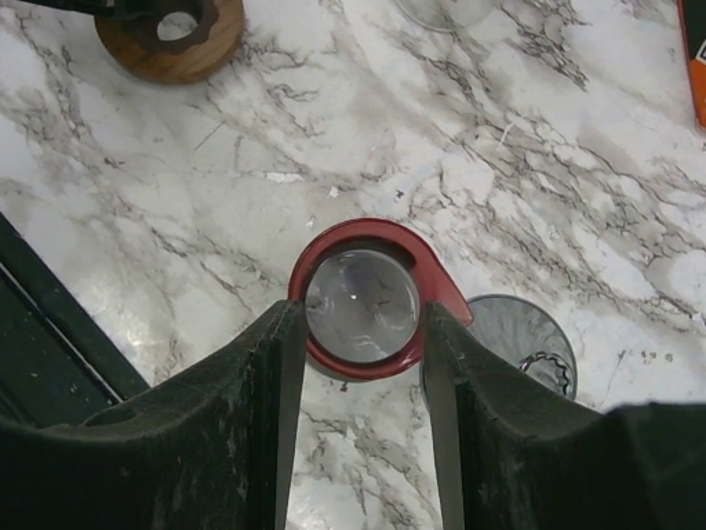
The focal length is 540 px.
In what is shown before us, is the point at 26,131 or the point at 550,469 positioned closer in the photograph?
the point at 550,469

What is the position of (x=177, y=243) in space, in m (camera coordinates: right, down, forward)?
(-0.119, -0.015, 0.374)

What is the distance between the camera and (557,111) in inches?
15.70

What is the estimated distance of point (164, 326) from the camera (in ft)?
1.199

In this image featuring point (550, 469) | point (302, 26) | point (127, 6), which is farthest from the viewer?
point (302, 26)

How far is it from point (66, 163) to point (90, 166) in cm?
1.6

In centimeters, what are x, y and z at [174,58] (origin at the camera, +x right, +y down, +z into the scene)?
(-12.1, -14.0, 36.6)

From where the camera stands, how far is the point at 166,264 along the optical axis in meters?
0.371

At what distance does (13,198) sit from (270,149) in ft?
0.578

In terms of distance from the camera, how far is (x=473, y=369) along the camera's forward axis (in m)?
0.093

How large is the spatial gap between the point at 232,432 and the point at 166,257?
1.026 feet

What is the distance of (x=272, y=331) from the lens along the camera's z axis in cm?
11.8

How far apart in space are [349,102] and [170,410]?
0.346 meters

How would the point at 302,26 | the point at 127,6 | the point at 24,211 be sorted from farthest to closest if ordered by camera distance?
the point at 302,26 > the point at 24,211 > the point at 127,6

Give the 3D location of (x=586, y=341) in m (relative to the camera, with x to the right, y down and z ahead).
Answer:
(0.165, 0.054, 0.374)

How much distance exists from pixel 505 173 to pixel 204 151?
0.217 m

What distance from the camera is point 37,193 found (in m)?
0.375

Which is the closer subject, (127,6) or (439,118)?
(127,6)

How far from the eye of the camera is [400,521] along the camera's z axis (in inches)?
13.91

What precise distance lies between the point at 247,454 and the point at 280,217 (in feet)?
0.978

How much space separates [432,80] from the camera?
0.398m

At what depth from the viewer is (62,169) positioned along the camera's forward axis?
0.378 m
